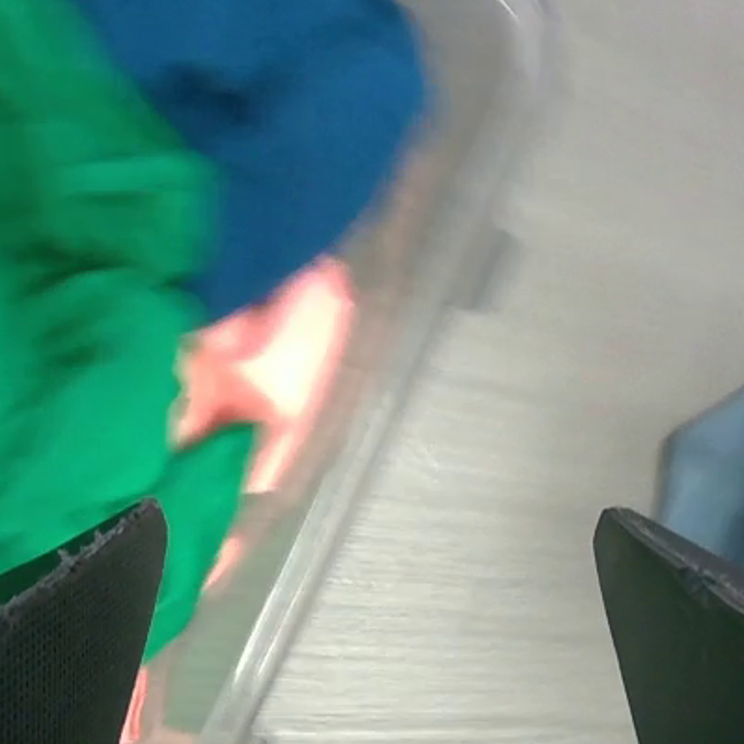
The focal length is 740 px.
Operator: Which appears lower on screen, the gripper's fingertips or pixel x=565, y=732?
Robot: pixel x=565, y=732
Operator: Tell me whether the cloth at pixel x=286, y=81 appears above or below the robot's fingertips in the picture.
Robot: above
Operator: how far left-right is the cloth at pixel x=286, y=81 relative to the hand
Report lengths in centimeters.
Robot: left 3.6 centimeters
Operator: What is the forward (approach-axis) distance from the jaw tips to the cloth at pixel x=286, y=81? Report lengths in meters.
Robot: 0.178 meters
